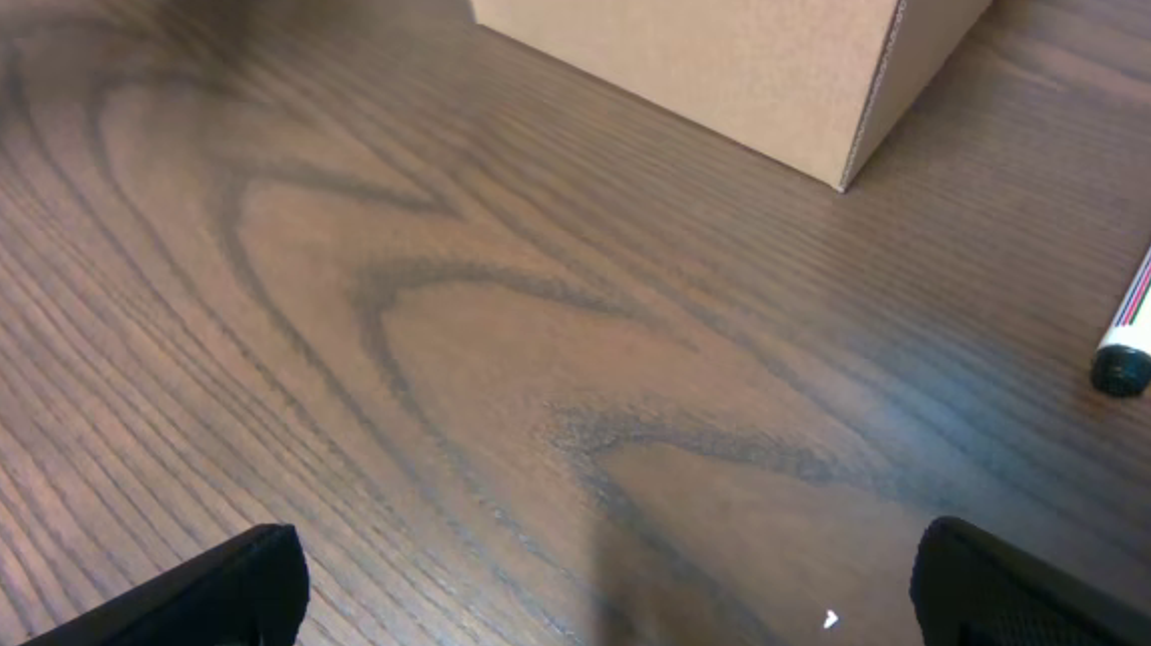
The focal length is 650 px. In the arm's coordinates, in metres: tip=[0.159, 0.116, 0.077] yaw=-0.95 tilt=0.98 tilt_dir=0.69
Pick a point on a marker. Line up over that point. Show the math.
Marker: at (1135, 348)
Spot straight below the gripper: (635, 642)
Error right in the image ~ 0.143 m
Error up in the image ~ 0.072 m
Image right, in the arm's axes = (cos(yaw), sin(yaw)) = (cos(-0.95), sin(-0.95)) = (0.582, -0.813)
Image up, in the arm's axes = (-sin(yaw), cos(yaw)) = (0.813, 0.582)
Move = error right * image right + error up * image up = 0.143 * (0.582, -0.813) + 0.072 * (0.813, 0.582) = (0.142, -0.074) m
Goal = tip + move = (0.159, 0.116) + (0.142, -0.074) = (0.301, 0.042) m
Length of the move = sqrt(0.142**2 + (-0.074)**2) = 0.160 m
Lined up before moving (within 0.02 m)? 0.160 >= 0.02, so no
